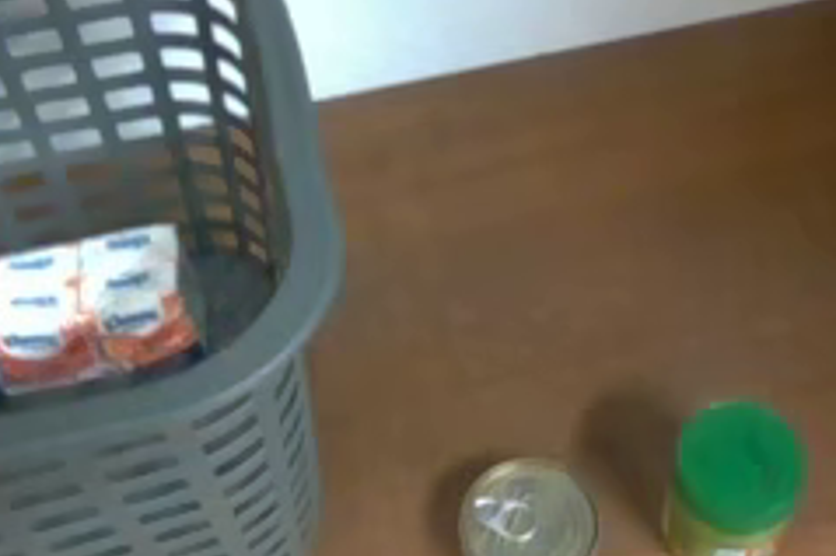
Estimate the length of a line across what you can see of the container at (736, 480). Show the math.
Actual size ≈ 6.2 cm
Opposite edges: (675, 477), (798, 502)
Size in pixels = √((798 - 675)² + (502 - 477)²) = 126 px
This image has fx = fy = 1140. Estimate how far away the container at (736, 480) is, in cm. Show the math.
Depth = focal length · actual size / size in pixels = 1140 · 6.2 / 126 = 56.1 cm
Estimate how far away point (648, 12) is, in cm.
88.9
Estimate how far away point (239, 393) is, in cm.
38.3
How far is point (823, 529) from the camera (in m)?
0.64
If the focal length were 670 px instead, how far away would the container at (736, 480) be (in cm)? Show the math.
Depth = focal length · actual size / size in pixels = 670 · 6.2 / 126 = 33.0 cm
